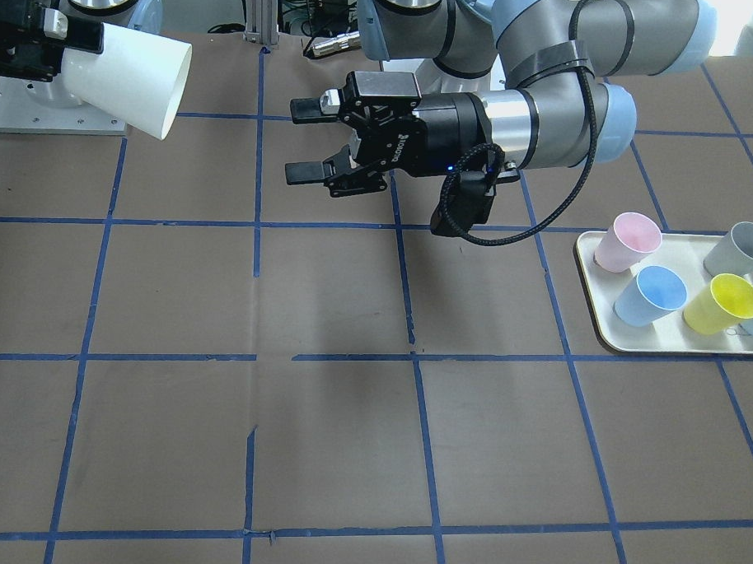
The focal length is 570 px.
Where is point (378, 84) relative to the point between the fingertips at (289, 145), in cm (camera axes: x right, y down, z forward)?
7.4, -3.7, -5.6
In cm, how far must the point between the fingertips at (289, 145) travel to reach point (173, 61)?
13.3
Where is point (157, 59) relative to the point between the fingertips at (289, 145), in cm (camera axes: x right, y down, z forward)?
-9.7, -4.4, -9.4
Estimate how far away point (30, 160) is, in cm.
102.1
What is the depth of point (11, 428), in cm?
78.7
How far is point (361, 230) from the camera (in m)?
0.98
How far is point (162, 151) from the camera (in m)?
1.04
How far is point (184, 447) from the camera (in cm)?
78.4
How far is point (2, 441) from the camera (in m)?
0.78
